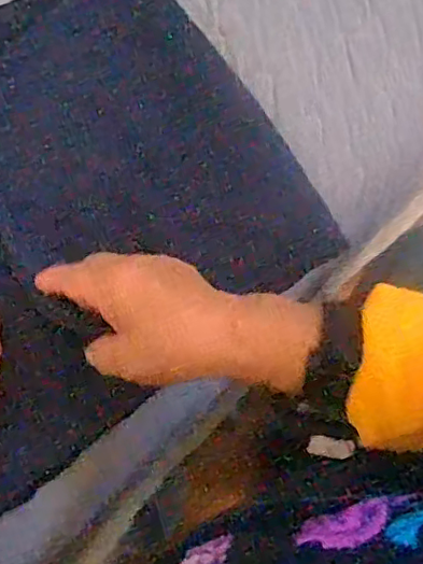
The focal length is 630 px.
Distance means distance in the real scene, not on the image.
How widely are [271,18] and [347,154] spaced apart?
128 mm

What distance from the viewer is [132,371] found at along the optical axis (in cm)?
34.8

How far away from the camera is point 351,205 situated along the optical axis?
469 millimetres

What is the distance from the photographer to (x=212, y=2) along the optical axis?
0.511 m

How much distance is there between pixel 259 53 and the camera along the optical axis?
1.626 ft

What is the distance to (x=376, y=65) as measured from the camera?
50.4cm

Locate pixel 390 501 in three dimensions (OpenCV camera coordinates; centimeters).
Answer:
(8.0, 9.9, 29.0)

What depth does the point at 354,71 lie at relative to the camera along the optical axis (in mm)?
501

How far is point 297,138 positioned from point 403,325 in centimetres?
20.5

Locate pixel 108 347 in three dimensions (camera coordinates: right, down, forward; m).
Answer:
(-0.061, 0.038, 0.366)

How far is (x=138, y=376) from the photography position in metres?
0.347

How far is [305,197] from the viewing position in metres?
0.460

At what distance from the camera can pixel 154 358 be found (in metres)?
0.344

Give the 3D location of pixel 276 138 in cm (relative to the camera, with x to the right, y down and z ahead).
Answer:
(4.6, -10.5, 46.9)
